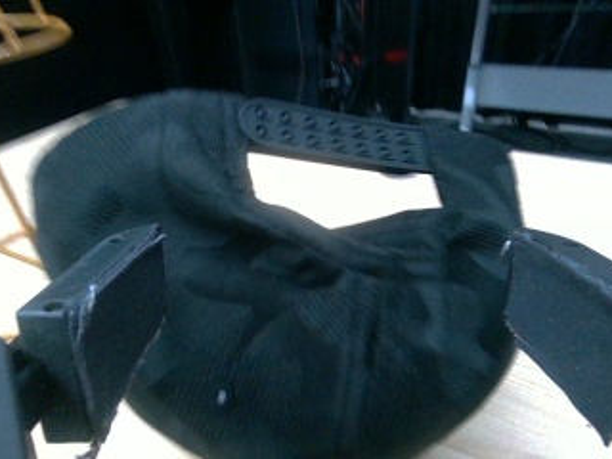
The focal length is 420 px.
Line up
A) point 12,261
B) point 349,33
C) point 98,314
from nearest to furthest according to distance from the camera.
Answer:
point 98,314
point 12,261
point 349,33

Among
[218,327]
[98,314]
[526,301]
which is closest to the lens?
[98,314]

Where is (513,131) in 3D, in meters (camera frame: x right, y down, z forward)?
(0.953, -0.454, 1.936)

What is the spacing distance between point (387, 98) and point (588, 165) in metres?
1.613

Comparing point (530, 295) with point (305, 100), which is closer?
point (530, 295)

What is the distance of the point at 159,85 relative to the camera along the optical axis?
61.20 inches

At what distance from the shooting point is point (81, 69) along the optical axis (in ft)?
4.161

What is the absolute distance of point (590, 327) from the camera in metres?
0.071

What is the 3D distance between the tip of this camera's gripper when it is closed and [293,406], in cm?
5.7

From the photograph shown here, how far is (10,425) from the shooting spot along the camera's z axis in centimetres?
4.6

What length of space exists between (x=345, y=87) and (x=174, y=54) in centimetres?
80.2

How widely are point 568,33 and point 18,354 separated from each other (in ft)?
6.441

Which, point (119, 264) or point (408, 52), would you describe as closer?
point (119, 264)

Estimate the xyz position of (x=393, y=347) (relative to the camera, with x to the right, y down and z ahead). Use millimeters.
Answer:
(29, 40, 141)

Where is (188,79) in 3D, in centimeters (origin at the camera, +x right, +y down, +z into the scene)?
(-45.6, -58.3, 159.3)

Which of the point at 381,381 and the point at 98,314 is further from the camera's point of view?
the point at 381,381

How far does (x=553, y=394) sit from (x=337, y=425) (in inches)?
6.09

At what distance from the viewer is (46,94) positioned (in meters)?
1.198

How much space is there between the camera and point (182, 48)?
1.530m

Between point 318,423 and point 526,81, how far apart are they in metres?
1.675

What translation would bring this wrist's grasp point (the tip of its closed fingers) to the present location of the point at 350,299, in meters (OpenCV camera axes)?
(0.010, 0.017, 0.026)

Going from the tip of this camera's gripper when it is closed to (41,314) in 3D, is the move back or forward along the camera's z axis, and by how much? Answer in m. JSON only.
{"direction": "back", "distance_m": 0.053}

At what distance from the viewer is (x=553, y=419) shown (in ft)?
0.702

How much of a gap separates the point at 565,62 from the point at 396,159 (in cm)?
183.6

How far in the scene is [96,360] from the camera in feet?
0.220

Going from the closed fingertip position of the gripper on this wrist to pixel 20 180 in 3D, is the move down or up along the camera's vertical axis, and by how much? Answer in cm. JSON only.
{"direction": "up", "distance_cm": 6.7}

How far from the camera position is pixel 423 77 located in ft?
6.732
